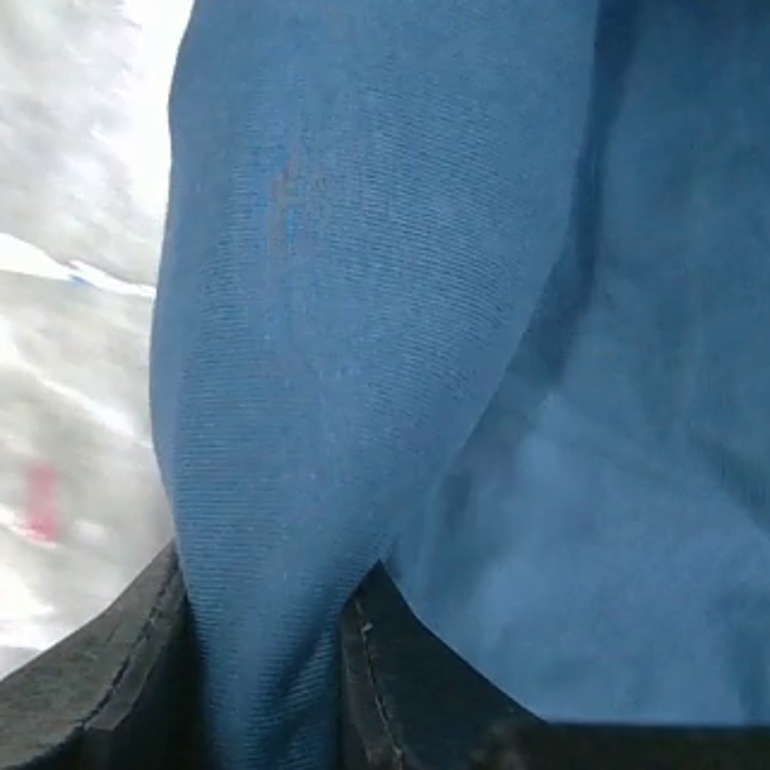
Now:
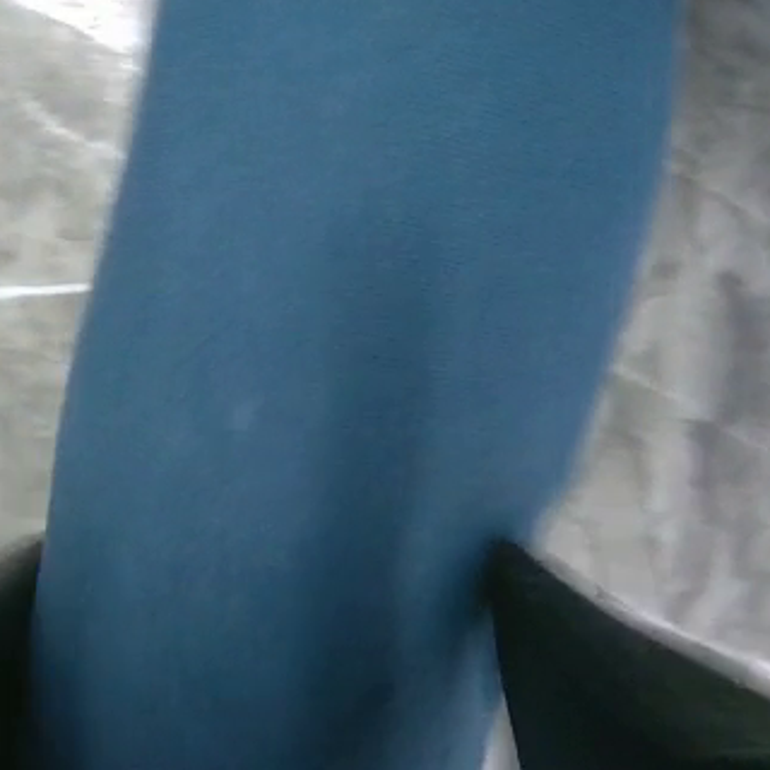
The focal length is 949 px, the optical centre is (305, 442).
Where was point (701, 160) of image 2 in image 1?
hidden
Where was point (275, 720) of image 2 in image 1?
out of view
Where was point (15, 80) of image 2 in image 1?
out of view
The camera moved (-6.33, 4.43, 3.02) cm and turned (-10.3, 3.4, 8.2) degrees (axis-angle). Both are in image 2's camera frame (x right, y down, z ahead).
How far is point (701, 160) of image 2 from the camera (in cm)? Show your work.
In image 1: hidden, so can't triangulate
Estimated depth: about 16.3 cm
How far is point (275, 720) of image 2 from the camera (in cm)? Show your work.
In image 1: out of view, so can't triangulate
Estimated depth: about 11.8 cm
